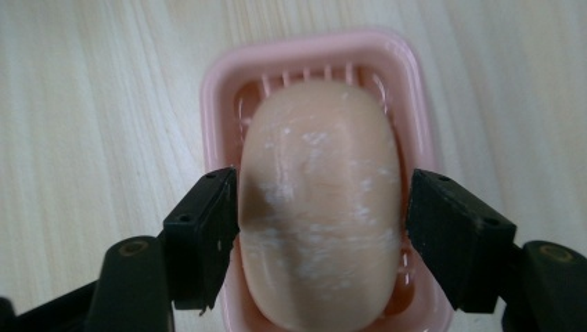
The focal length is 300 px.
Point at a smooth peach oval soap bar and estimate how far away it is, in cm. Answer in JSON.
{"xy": [320, 188], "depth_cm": 7.9}
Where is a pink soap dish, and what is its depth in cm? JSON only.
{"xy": [363, 58], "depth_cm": 11.5}
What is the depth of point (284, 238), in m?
0.08
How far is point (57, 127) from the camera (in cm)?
15.3
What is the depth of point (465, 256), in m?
0.07
